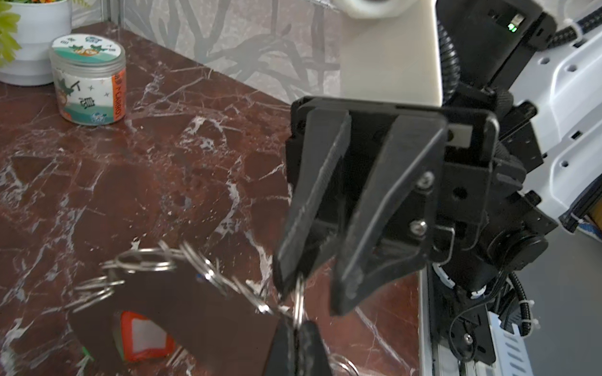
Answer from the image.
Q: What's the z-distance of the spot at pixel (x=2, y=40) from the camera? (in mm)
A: Around 328 millimetres.
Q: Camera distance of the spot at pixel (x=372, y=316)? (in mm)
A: Around 367 millimetres.
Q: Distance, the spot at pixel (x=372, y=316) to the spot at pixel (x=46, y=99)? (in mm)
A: Around 506 millimetres.
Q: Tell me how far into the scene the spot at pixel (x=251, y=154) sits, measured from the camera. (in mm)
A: Around 495 millimetres.
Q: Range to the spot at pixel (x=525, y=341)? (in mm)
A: Around 406 millimetres.
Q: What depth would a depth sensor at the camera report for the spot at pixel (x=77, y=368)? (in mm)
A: Around 255 millimetres.
